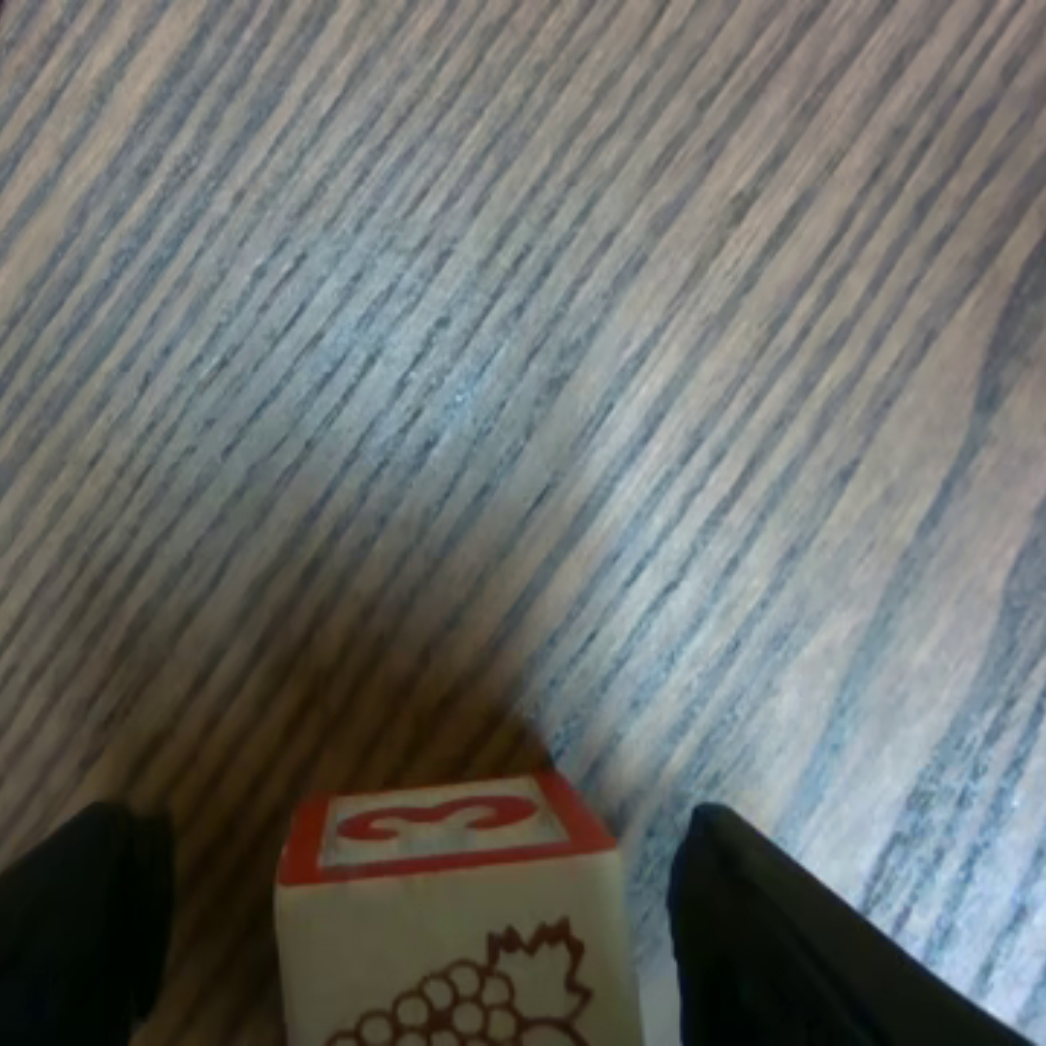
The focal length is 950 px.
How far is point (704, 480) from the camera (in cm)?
10.8
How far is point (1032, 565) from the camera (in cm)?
10.8
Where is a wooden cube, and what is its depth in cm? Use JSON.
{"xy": [451, 925], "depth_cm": 7.8}
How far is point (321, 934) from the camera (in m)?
0.078
